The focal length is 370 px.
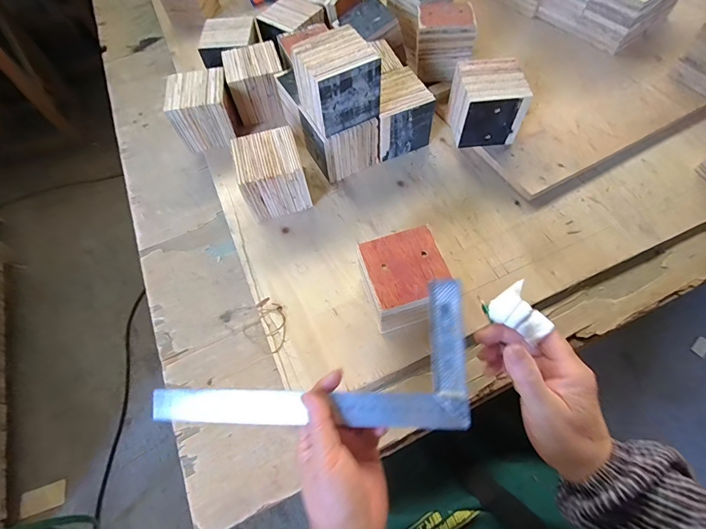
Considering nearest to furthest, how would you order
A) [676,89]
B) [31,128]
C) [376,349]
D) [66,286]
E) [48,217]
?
[376,349]
[676,89]
[66,286]
[48,217]
[31,128]

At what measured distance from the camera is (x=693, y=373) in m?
1.11

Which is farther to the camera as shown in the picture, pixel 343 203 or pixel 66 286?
pixel 66 286

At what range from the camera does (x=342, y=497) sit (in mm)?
291

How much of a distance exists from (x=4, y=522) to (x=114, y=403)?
30.8cm

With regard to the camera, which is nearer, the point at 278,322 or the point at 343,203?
the point at 278,322

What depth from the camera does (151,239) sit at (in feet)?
1.93

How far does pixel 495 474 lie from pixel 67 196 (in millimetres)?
1830

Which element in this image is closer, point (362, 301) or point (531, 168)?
point (362, 301)

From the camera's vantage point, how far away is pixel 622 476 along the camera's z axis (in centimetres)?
27.1

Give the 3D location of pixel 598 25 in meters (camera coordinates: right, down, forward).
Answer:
(0.478, -0.466, 0.710)

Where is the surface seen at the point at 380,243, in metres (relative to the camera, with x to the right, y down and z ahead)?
(0.032, -0.024, 0.434)

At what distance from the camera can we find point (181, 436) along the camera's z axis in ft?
1.48

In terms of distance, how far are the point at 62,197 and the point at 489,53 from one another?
66.36 inches

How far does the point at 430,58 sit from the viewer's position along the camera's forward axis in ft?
2.05

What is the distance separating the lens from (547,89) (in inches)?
26.61

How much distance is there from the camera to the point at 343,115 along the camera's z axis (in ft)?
1.66

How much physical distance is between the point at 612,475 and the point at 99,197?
1.80 meters

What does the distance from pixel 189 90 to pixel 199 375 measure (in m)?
0.45

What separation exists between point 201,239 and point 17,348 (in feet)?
3.08

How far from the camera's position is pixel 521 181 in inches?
21.82

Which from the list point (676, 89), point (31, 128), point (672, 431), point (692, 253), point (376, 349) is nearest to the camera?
point (376, 349)

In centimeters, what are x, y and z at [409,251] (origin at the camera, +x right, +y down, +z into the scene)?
(6.6, -1.6, 42.7)
